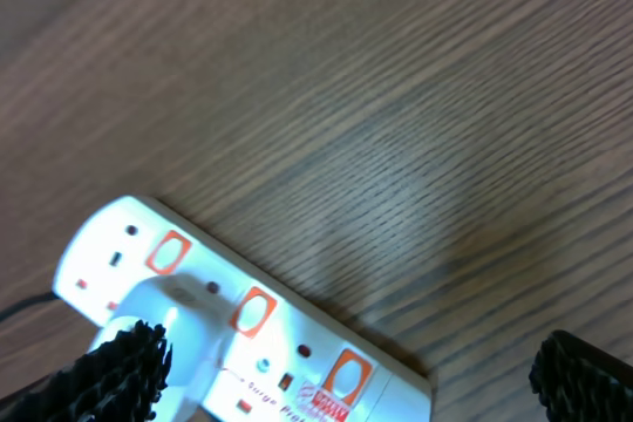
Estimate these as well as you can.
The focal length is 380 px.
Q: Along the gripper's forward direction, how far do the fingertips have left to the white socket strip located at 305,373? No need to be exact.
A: 6 centimetres.
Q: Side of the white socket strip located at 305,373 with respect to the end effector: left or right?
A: Left.
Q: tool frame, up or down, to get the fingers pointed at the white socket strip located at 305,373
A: Down.
